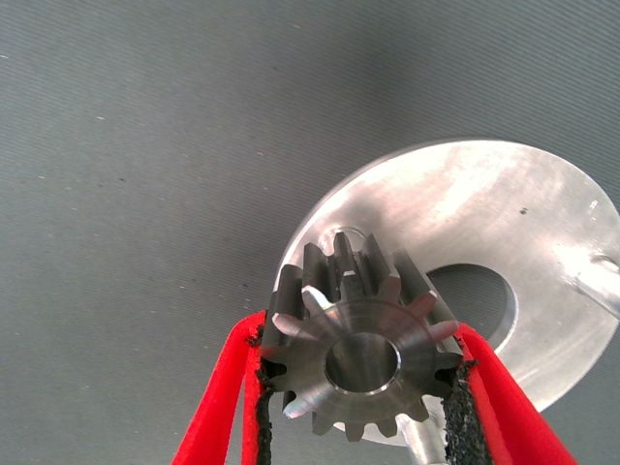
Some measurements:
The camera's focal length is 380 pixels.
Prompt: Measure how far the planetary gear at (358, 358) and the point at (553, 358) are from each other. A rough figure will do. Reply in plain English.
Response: About 122 millimetres, straight-line.

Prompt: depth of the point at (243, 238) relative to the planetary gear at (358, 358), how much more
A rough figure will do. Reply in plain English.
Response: Looks like 56 millimetres.

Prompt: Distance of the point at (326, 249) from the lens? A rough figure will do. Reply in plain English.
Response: It's 130 millimetres away.

